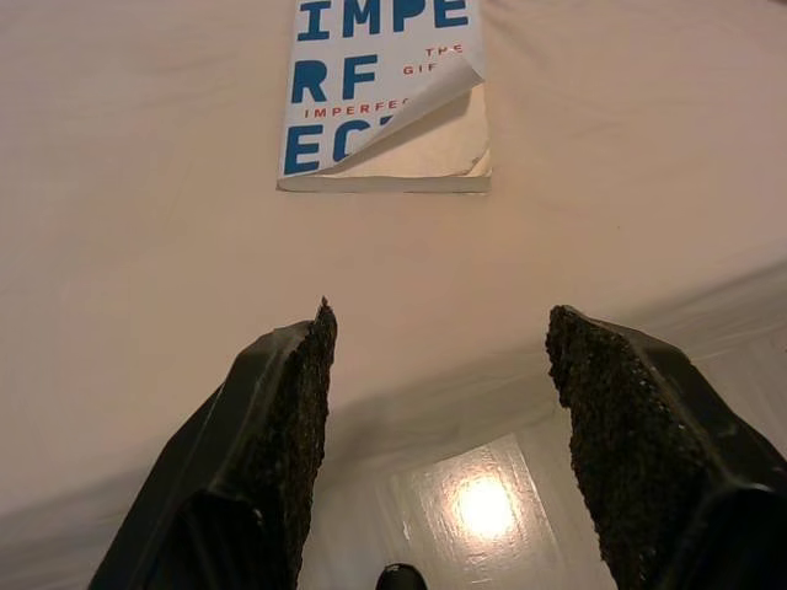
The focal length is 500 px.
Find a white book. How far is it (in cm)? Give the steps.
Position in the image: (386, 113)
Edges: (287, 95), (483, 95)
Apparent size = 483 - 287 = 196 px
True size ≈ 10.7 cm
Distance = focal length * true size / apparent size = 500 * 10.7 / 196 = 27.3 cm
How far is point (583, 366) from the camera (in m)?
0.09
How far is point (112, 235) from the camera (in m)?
0.25
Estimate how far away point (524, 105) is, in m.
0.28
